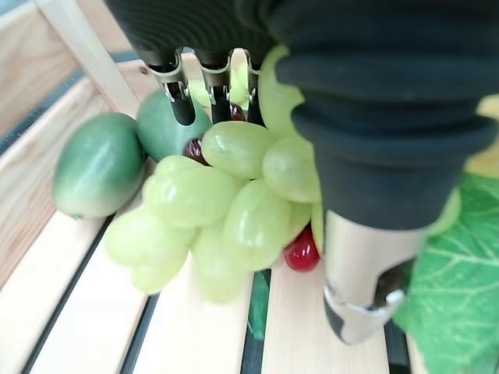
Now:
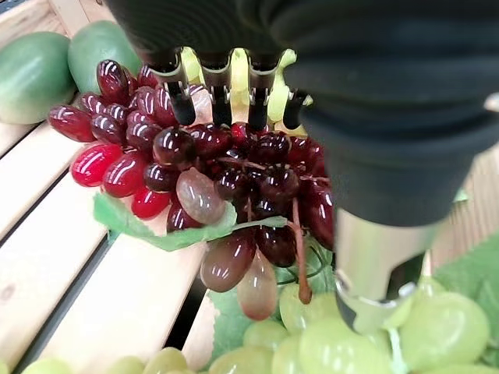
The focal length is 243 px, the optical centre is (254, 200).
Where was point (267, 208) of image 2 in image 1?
moved
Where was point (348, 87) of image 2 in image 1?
on the gripper
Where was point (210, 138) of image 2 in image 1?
moved
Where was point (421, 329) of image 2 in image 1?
out of view
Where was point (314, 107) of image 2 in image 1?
on the gripper
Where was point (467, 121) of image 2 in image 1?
on the gripper
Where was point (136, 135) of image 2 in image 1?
moved
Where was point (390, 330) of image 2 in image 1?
out of view
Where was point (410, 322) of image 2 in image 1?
out of view
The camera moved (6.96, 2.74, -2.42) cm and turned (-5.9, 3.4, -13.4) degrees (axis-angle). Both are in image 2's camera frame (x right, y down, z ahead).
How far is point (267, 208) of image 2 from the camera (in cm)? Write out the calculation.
Match in image 1: it moved, so can't triangulate
Estimated depth ≈ 12.2 cm
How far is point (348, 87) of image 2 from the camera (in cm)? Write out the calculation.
Match in image 1: it moves with the camera, so can't triangulate
Estimated depth ≈ 4.6 cm
